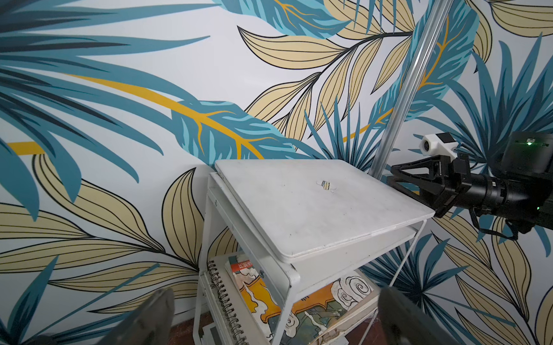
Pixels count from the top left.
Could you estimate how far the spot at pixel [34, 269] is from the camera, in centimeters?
31.5 cm
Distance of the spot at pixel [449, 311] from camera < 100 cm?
yep
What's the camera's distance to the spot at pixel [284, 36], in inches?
16.1 in
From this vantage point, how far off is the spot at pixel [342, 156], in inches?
26.1 in
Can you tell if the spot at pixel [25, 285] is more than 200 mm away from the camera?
yep
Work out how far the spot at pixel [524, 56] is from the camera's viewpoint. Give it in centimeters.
49.4 cm
